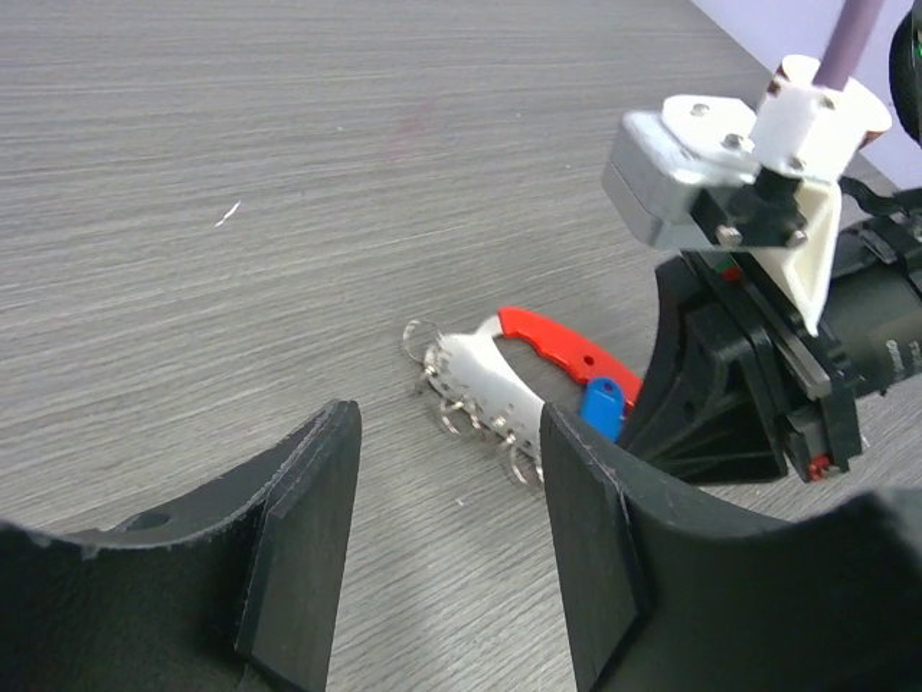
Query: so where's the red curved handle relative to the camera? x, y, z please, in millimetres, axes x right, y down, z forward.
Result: 55, -2, 324
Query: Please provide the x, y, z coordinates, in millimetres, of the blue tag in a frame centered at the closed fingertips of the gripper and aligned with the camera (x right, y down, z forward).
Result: 79, 9, 156
